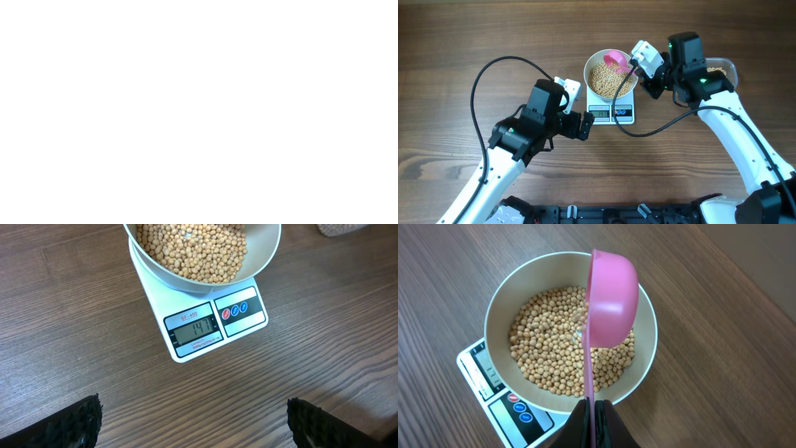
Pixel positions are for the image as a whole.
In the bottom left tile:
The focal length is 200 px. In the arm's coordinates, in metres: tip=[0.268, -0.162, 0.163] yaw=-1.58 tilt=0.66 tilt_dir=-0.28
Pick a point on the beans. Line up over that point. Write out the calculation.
Beans: at (193, 249)
Going straight down, the gripper lands at: (171, 385)
Gap right in the image ≈ 0.018 m
Gap up in the image ≈ 0.162 m
Image right, in the arm's axes = (cos(yaw), sin(yaw)) = (cos(-1.58), sin(-1.58)) = (-0.009, -1.000)
Image up, in the arm's axes = (-sin(yaw), cos(yaw)) = (1.000, -0.009)
Move = gap right · image right + gap up · image up = 0.018 · (-0.009, -1.000) + 0.162 · (1.000, -0.009) = (0.162, -0.019) m
Target = tip + move = (0.268, -0.162) + (0.162, -0.019) = (0.430, -0.181) m
Distance to move = √(0.162² + (-0.019)²) = 0.163 m
Lined up already (within 0.02 m)? 0.163 ≥ 0.02, so no
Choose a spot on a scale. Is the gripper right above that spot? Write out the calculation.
Scale: at (208, 322)
Going straight down, the gripper lands at: (171, 385)
Gap right in the image ≈ 0.045 m
Gap up in the image ≈ 0.081 m
Image right, in the arm's axes = (cos(yaw), sin(yaw)) = (cos(-1.58), sin(-1.58)) = (-0.009, -1.000)
Image up, in the arm's axes = (-sin(yaw), cos(yaw)) = (1.000, -0.009)
Move = gap right · image right + gap up · image up = 0.045 · (-0.009, -1.000) + 0.081 · (1.000, -0.009) = (0.081, -0.046) m
Target = tip + move = (0.268, -0.162) + (0.081, -0.046) = (0.349, -0.208) m
Distance to move = √(0.081² + (-0.046)²) = 0.093 m
Lined up (within 0.02 m)? 0.093 ≥ 0.02, so no
